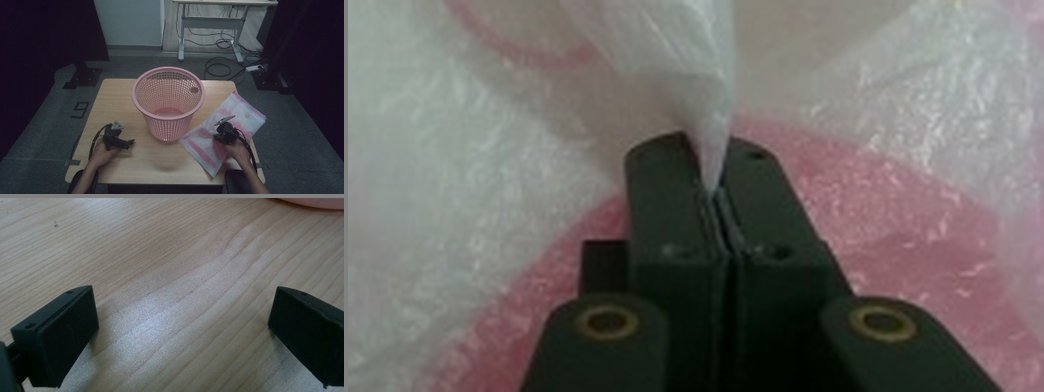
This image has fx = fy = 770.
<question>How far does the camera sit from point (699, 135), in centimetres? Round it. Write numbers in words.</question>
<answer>eleven centimetres</answer>
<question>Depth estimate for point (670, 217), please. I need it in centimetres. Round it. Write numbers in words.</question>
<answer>nine centimetres</answer>
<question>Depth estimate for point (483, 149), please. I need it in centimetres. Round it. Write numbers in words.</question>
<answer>thirteen centimetres</answer>
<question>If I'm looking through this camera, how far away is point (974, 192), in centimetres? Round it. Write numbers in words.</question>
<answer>fourteen centimetres</answer>
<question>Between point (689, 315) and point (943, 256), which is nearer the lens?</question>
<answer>point (689, 315)</answer>
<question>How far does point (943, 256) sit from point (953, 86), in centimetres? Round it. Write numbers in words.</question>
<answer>three centimetres</answer>
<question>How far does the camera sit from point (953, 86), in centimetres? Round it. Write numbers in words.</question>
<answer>fourteen centimetres</answer>
